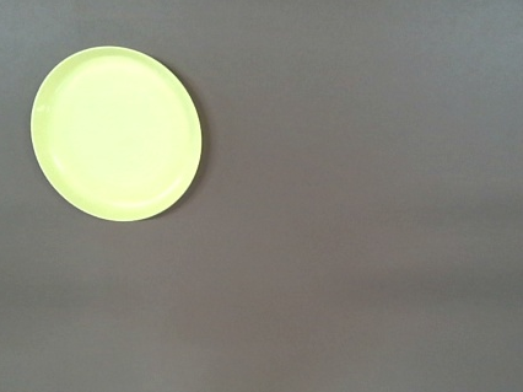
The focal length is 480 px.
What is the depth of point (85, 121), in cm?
52.3
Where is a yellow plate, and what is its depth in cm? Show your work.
Pixel: (116, 127)
Endpoints: (116, 47), (116, 219)
Apparent size = 219 - 47 = 172 px
True size ~ 18.5 cm
Depth = focal length * true size / apparent size = 480 * 18.5 / 172 = 51.6 cm
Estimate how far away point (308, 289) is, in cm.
58.7
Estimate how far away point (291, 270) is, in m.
0.580
